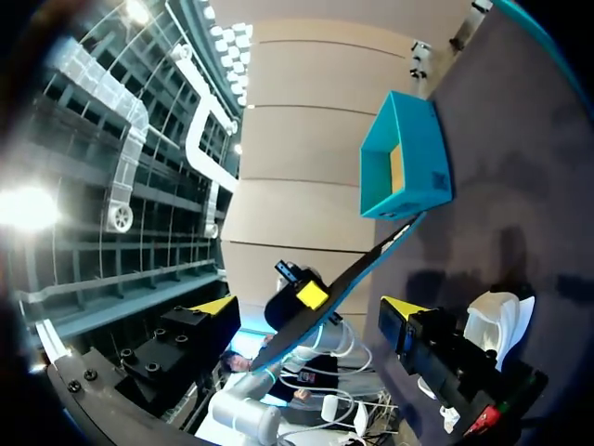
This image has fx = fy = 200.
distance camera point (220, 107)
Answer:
About 448.6 cm from the camera.
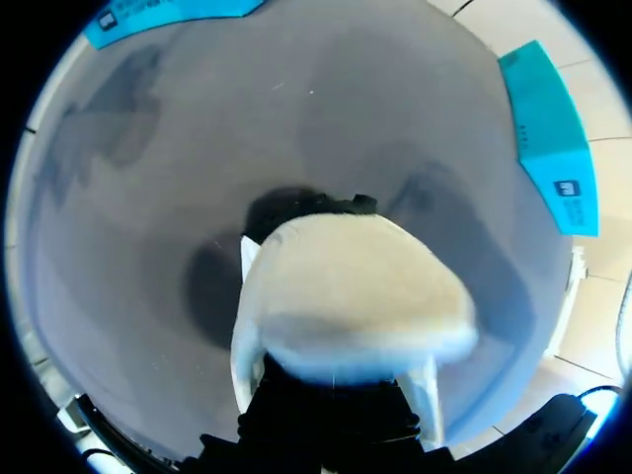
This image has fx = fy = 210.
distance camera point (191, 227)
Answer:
About 12.1 cm from the camera.
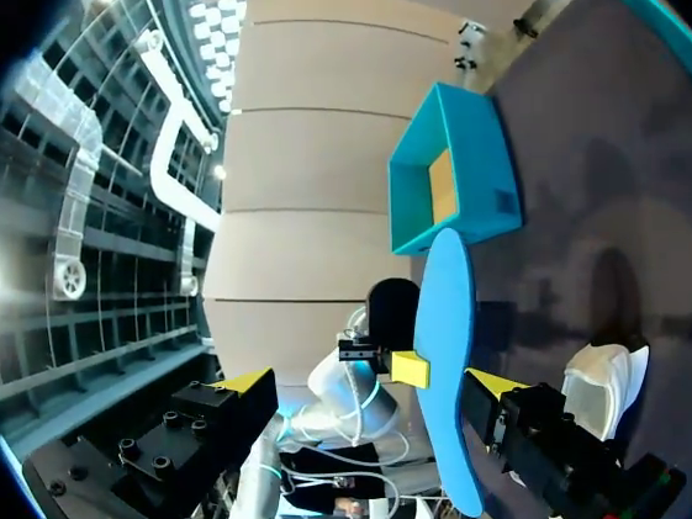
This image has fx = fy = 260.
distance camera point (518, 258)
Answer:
About 38.9 cm from the camera.
